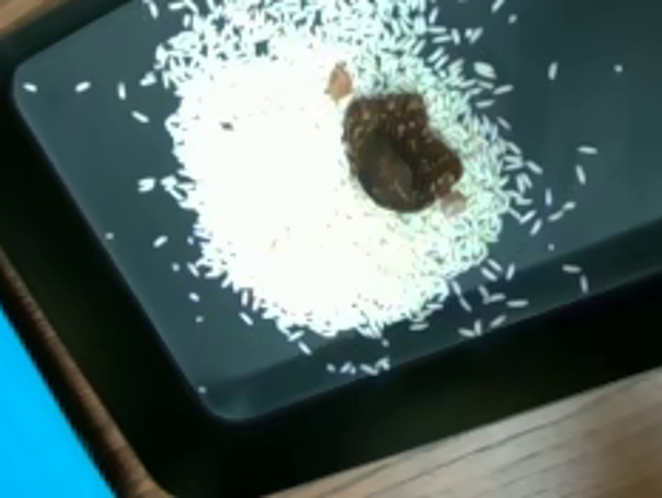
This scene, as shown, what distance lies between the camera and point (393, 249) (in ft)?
1.097

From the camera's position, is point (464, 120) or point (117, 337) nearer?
point (464, 120)

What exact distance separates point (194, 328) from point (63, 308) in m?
0.051

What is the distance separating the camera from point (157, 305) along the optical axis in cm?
36.3

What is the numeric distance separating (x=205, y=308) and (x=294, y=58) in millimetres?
107

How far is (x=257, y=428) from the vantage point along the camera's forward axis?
1.239ft

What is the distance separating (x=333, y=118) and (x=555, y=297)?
0.102 m

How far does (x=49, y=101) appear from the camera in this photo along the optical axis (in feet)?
1.088

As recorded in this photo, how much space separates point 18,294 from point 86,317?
0.039 meters

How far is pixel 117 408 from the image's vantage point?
35.6 centimetres

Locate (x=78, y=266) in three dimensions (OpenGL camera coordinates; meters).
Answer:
(-0.097, -0.006, -0.352)

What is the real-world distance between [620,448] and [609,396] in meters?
0.023

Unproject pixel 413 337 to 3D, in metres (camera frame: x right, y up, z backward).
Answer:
(0.031, -0.032, -0.351)

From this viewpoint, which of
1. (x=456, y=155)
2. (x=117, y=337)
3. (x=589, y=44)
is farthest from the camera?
(x=117, y=337)

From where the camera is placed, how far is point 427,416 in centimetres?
34.8

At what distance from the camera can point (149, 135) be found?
13.00 inches

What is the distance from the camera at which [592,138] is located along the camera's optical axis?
30.7cm

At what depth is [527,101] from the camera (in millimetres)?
305

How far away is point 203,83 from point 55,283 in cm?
9.5

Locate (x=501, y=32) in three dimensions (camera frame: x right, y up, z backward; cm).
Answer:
(5.5, 7.0, -29.6)

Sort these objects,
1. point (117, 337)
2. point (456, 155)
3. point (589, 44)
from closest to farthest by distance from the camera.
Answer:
point (589, 44), point (456, 155), point (117, 337)

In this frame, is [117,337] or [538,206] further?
[117,337]
